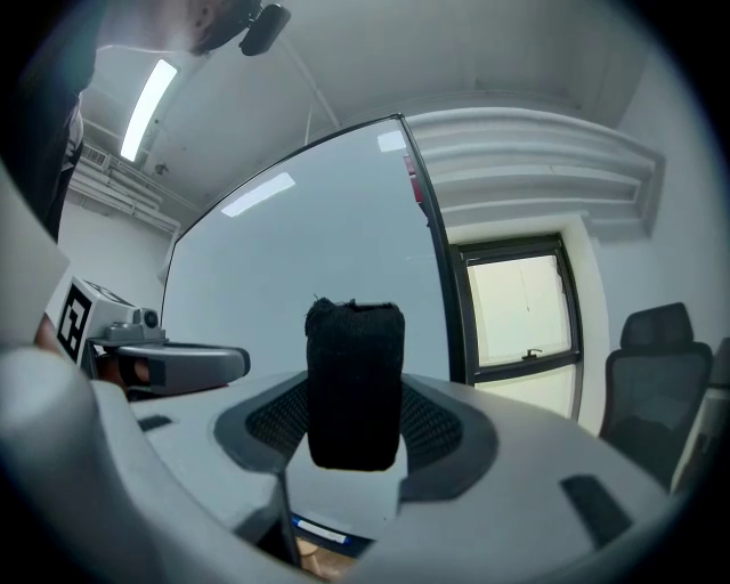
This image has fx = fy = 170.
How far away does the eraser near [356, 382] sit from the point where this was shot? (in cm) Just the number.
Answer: 8.7
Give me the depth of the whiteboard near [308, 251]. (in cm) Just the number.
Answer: 30.6
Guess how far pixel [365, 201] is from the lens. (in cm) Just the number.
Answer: 28.9
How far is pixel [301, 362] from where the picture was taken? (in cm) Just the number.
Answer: 26.6
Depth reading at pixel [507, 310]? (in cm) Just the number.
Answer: 106.5
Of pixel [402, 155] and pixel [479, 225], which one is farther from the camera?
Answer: pixel [479, 225]
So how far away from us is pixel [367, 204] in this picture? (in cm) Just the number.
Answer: 28.6
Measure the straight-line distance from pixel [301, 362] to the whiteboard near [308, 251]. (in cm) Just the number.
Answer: 19.5
